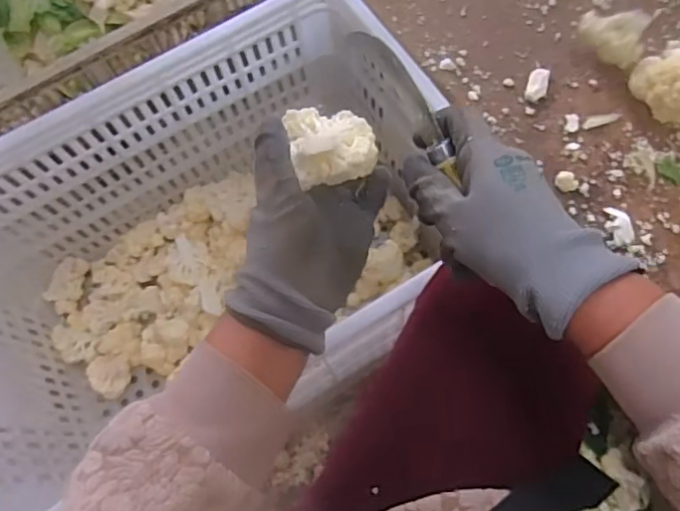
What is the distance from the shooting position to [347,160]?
1.190ft

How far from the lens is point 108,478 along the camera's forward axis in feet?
1.040

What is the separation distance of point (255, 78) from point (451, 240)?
16.41 inches

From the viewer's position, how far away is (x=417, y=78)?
1.827ft

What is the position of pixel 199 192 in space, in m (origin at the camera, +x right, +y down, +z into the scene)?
(-0.186, -0.086, 0.765)

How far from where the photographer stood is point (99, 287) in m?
0.753

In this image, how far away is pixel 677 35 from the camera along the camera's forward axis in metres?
0.566

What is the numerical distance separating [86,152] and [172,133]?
99 millimetres

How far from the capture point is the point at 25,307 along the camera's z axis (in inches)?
28.06

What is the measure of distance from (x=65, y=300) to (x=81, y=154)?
238 mm

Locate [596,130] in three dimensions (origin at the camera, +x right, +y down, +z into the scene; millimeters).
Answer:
(243, -121, 546)

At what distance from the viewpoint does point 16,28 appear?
2.121ft

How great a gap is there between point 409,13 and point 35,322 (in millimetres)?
570

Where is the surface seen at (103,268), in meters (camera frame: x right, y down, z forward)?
(-0.313, 0.013, 0.776)

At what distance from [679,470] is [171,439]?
241 mm

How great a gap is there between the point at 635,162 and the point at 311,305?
362mm

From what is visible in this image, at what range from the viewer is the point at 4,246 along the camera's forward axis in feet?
2.161

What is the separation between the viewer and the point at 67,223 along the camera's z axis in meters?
0.702
